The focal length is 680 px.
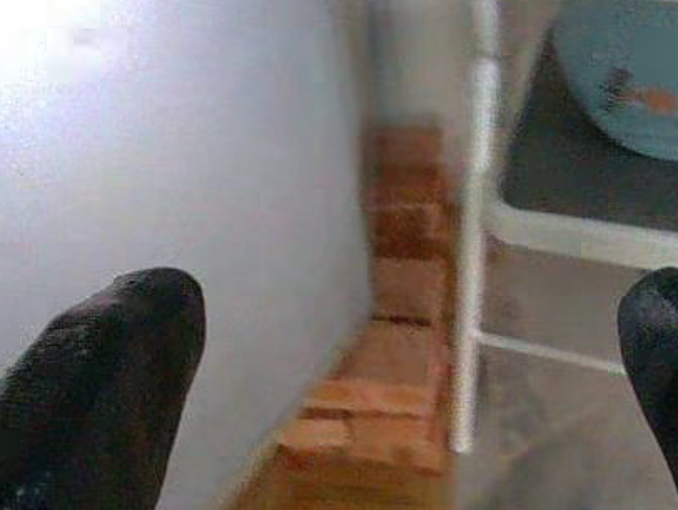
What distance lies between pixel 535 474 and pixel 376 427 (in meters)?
0.223

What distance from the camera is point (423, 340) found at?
804mm

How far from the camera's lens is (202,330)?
0.351 ft

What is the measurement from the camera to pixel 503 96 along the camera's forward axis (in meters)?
0.611

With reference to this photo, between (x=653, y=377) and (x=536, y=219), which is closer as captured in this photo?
(x=653, y=377)

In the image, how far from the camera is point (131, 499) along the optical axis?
0.255 feet

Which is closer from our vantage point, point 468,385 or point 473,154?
point 473,154

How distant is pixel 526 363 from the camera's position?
3.188 ft

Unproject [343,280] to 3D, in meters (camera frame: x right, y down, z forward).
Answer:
(0.005, 0.028, 0.736)

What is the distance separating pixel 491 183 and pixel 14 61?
1.382 ft

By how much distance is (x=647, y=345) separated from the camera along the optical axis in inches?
3.60

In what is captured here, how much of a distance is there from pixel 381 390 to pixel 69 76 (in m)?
0.506

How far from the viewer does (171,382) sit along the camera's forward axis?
0.091 m

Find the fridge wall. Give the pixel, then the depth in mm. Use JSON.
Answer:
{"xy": [84, 119], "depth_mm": 403}

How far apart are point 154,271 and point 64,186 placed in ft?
1.113

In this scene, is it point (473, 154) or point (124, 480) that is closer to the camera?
point (124, 480)

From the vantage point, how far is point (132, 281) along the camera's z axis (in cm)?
9.6

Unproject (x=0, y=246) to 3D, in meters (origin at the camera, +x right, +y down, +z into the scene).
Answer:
(-0.192, -0.004, 0.396)
